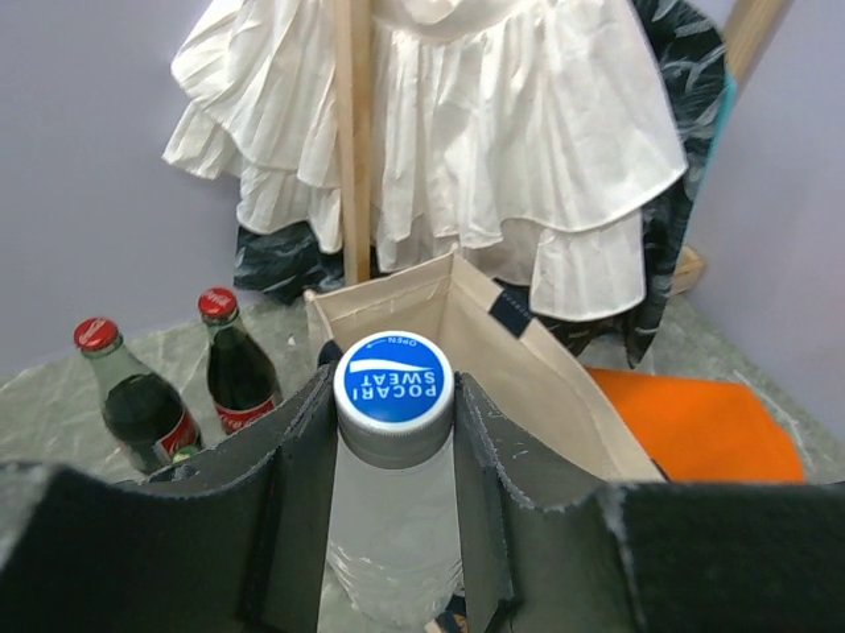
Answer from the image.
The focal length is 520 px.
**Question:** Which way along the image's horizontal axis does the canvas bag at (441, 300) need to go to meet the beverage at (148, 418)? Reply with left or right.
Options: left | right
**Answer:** left

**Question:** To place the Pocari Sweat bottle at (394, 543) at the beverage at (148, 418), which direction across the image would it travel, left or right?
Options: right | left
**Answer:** left

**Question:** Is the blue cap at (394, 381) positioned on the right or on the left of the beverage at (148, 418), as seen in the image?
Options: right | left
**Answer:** right

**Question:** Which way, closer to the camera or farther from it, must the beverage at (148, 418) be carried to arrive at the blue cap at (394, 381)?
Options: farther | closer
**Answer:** closer

